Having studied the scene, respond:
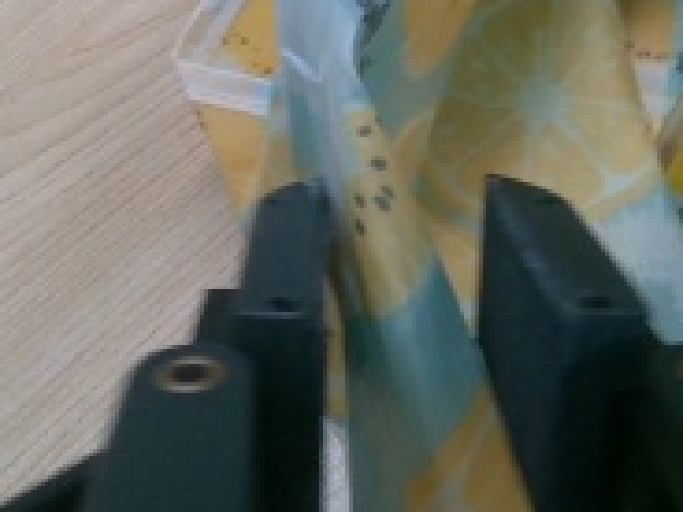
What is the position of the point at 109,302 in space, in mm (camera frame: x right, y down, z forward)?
(-52, 10, 178)

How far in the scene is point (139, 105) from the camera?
0.638ft

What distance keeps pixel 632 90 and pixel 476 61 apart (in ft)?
0.108

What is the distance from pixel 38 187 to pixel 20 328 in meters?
0.035

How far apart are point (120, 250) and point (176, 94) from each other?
0.136 ft

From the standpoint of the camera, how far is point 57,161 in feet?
0.631

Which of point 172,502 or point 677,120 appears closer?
point 172,502

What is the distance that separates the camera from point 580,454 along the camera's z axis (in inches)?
3.12

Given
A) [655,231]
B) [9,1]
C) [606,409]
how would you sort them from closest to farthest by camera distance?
[606,409] < [655,231] < [9,1]

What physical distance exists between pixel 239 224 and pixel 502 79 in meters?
0.066

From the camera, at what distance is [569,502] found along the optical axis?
0.081 meters

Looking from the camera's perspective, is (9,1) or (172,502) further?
(9,1)

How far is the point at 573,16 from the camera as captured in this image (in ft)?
0.553

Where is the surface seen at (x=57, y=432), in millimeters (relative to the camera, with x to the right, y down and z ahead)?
(-60, 37, 170)

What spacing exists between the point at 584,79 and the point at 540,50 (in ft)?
0.041

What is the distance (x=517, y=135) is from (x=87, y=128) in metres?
0.103

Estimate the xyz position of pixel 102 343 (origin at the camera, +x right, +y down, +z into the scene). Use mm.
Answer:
(-52, 19, 175)

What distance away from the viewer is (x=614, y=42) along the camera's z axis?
0.164 metres

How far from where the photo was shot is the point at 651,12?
0.181m

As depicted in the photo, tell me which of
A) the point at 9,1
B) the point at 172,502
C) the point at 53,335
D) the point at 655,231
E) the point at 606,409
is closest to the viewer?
the point at 172,502

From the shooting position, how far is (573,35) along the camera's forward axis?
0.167 meters

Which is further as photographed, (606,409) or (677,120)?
(677,120)

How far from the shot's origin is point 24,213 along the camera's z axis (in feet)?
0.618
